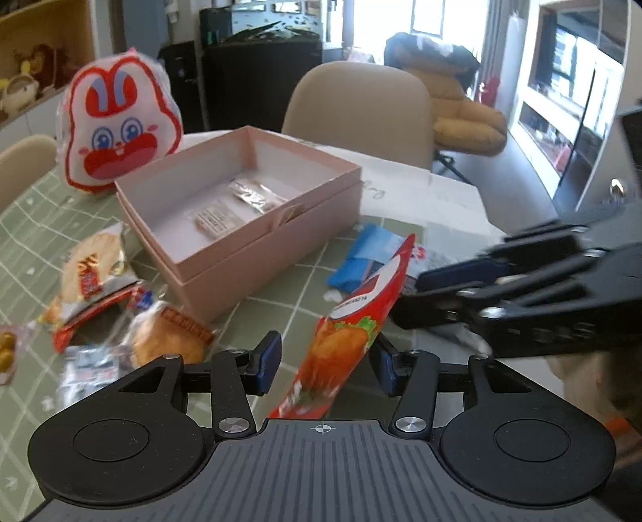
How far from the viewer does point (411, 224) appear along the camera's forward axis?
0.325 metres

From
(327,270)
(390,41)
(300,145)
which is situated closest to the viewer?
(327,270)

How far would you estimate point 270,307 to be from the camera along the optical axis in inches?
9.42

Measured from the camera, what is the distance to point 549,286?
90mm

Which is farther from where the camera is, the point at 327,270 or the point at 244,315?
the point at 327,270

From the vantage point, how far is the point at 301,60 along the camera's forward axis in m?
1.662

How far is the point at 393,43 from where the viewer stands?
1.692 meters

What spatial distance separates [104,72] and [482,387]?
20.34 inches

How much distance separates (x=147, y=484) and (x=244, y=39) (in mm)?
2380

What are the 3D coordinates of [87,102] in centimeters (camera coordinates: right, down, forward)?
(-33.4, -23.3, 28.1)

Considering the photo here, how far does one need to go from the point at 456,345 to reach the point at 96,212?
1.558ft

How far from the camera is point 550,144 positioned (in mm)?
2260

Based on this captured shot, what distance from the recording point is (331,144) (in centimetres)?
74.2

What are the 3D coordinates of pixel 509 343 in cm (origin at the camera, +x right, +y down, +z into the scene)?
(6.4, 2.6, 8.5)

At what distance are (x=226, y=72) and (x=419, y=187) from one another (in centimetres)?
215.2

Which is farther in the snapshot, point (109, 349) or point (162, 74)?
point (162, 74)

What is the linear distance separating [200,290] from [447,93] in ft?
7.542

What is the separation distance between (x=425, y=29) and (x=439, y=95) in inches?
106.90

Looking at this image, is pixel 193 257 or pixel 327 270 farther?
pixel 327 270

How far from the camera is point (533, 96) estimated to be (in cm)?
245.5

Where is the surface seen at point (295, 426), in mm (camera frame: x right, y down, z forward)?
(-6, 36, 60)

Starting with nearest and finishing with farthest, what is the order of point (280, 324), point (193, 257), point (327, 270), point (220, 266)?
point (193, 257) < point (220, 266) < point (280, 324) < point (327, 270)

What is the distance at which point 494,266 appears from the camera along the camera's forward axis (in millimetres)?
154
